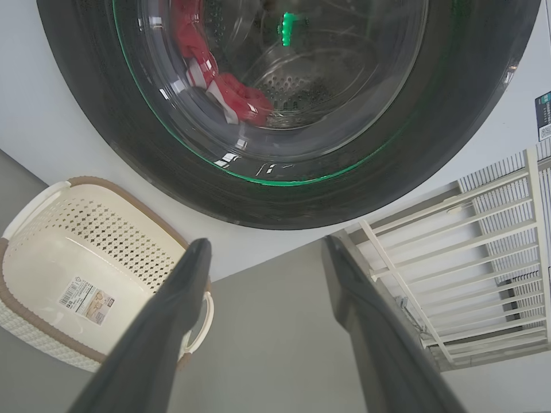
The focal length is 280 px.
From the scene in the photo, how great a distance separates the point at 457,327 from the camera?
2.322 metres

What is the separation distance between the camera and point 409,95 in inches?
12.82

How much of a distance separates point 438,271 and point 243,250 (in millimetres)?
1796

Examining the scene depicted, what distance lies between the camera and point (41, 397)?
1.190 ft

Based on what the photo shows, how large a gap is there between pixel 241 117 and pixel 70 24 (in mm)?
241

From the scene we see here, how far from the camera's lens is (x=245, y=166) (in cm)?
40.0

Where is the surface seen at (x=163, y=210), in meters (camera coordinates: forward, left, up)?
(0.491, 0.198, -0.007)

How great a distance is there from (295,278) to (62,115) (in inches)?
36.76

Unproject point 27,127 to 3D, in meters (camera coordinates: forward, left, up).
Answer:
(0.393, 0.373, 0.118)

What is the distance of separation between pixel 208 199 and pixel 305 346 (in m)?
0.771

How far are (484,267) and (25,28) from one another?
91.66 inches

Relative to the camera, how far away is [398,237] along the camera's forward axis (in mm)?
1758

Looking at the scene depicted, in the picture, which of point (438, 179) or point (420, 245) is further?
point (420, 245)

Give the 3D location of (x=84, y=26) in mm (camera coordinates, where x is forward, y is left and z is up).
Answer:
(278, 203, 192)

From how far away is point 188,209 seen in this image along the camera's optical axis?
1.594 ft

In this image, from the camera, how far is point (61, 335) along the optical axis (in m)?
0.291

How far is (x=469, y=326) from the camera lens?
7.574ft

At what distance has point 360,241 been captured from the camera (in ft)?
6.169

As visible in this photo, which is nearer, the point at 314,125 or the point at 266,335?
the point at 314,125

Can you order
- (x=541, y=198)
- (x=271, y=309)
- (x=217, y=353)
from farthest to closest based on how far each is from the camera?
(x=541, y=198)
(x=271, y=309)
(x=217, y=353)

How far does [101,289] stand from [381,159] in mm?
507

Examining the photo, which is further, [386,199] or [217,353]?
[217,353]

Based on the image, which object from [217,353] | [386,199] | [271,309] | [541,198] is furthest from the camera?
[541,198]
